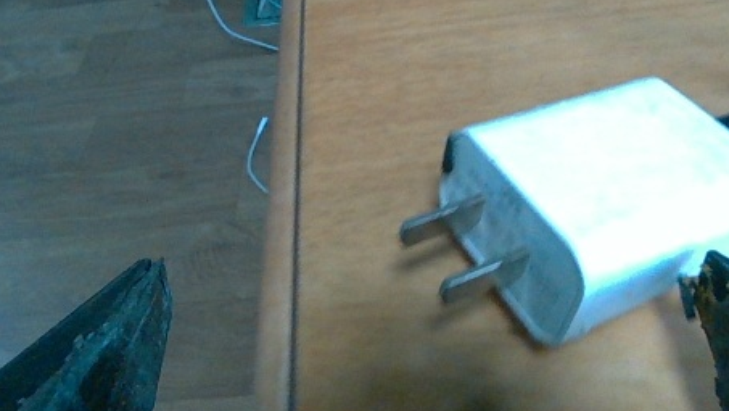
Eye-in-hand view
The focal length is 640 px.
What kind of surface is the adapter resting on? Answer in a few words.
A brown wooden tabletop

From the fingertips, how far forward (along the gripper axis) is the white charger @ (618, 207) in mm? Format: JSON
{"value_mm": 7}

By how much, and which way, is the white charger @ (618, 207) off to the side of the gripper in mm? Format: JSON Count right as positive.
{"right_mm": 33}

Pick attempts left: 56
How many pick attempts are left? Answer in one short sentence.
There are 56 pick attempts left.

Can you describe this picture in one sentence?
A plug-in power adapter with two flat metal prongs lies near the edge of a wooden surface, with the dark tips of a gripper showing at the sides of the view.

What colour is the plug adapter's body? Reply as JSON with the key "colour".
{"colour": "white"}

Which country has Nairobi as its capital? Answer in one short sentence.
Nairobi is the capital of Kenya.

